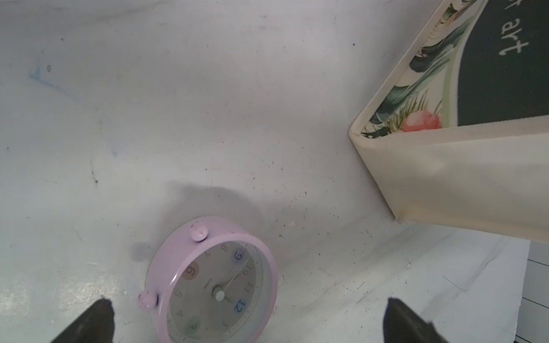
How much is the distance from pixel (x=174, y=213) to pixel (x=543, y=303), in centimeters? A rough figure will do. Looks like 84 cm.
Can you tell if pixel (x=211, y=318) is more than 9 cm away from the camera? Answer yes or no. yes
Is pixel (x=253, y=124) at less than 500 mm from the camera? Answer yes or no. yes
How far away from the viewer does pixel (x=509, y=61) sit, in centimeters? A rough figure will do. That's 22 cm.
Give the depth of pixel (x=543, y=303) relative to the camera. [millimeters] Close to 685 mm.
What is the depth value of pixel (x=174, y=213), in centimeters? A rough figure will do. Maybe 19 cm.
